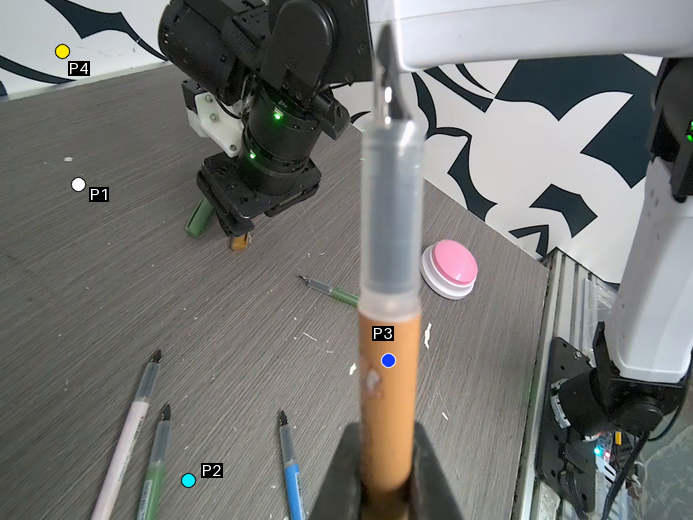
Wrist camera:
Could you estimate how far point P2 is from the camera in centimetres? 27.8
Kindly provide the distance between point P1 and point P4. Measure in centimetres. 21.6
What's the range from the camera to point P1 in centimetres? 39.7
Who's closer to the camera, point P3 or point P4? point P3
